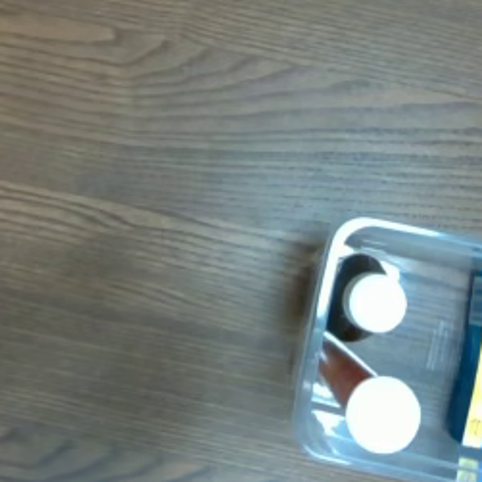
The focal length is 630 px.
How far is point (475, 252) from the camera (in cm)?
41.1
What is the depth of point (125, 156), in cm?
43.6
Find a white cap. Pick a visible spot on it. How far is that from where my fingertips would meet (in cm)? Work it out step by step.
Where the fingertips would meet: pixel (219, 406), depth ≈ 9.5 cm
White cap: pixel (383, 406), depth ≈ 28.7 cm
Forward = object depth - fingertip depth = 28.7 - 9.5 = 19.2 cm
Right of the fingertips ≈ 7.3 cm
Down from the fingertips ≈ 6.8 cm
Distance = sqrt(forward^2 + right^2 + down^2) = sqrt(19.2^2 + 7.3^2 + 6.8^2) = 21.6 cm
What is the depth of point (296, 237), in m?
0.434
